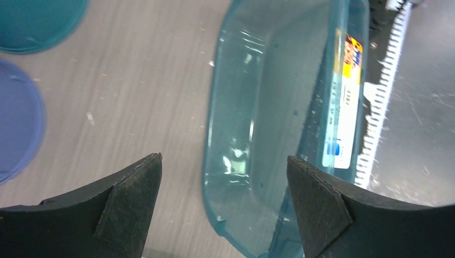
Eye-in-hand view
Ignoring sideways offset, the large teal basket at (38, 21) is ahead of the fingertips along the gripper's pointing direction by 29.2cm.
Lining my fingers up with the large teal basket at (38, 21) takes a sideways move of 30.4cm left.
